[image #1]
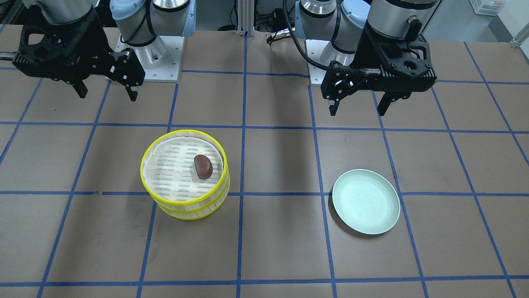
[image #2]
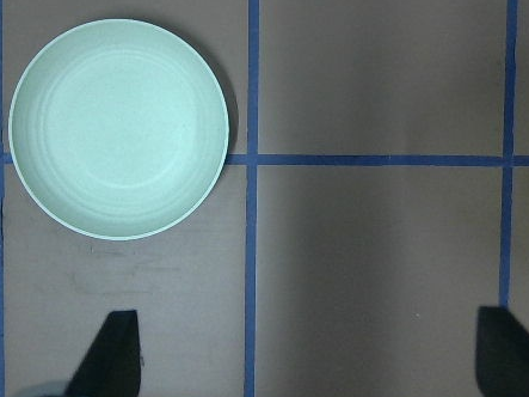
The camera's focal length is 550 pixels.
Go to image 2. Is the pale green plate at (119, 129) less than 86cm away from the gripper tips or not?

Yes.

